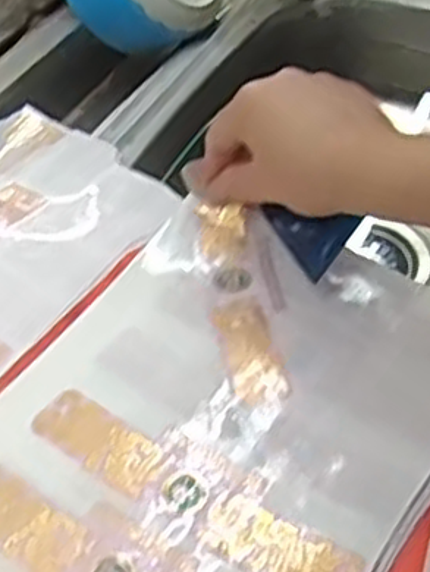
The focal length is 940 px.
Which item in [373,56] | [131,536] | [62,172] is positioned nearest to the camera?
[131,536]

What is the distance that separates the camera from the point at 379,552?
42.0 cm

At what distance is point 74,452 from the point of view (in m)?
0.462

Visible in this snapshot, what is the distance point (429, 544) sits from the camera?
42.5 centimetres

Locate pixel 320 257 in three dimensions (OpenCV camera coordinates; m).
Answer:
(0.057, -0.016, 0.508)

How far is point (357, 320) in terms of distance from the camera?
1.695 ft

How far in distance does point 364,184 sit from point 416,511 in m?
0.155

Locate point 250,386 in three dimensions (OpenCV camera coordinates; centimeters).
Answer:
(1.8, 5.1, 48.2)

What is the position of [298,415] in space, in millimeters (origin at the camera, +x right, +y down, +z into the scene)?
(42, 64, 472)

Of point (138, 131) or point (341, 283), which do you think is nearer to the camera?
point (341, 283)

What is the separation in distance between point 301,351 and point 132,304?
9.7 cm

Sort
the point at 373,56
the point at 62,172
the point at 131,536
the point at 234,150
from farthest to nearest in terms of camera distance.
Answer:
the point at 373,56 > the point at 62,172 > the point at 234,150 > the point at 131,536

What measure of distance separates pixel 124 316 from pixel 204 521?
130 mm

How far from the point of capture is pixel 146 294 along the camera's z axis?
0.526 meters

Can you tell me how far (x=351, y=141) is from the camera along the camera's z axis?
45.2cm

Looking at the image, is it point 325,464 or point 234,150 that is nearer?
point 325,464

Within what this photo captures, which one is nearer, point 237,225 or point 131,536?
point 131,536

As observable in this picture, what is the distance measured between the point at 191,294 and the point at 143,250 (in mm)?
48

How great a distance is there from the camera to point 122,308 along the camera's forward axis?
1.712 feet

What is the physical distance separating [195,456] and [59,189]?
0.765ft

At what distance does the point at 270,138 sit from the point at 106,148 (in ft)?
0.646

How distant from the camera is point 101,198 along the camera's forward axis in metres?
0.606

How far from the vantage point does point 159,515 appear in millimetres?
435
